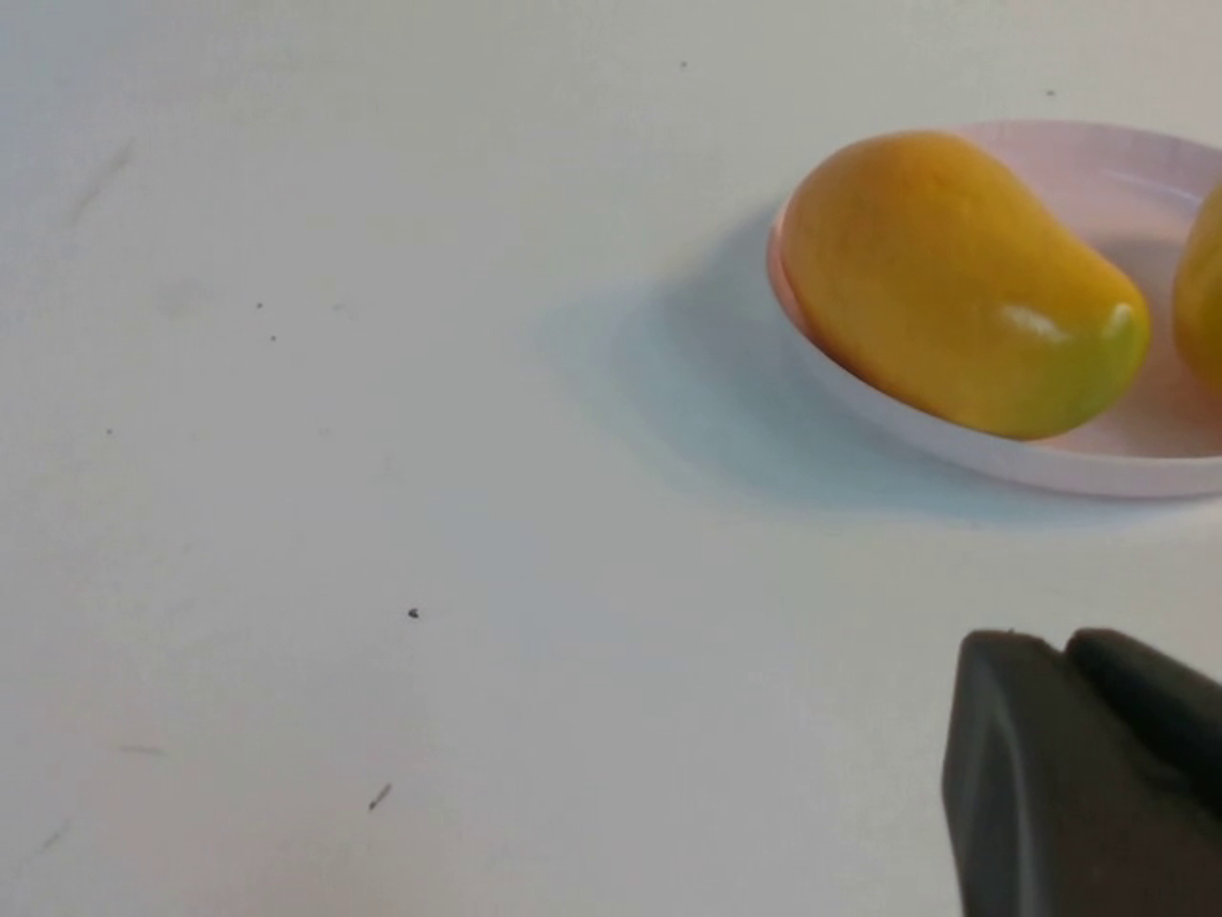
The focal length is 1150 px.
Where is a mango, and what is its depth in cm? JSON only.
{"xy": [940, 281], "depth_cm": 28.5}
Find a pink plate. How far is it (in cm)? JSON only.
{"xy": [1127, 186], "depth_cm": 40.4}
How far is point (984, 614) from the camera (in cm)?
27.4
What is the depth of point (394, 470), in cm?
32.6
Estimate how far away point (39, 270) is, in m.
0.416
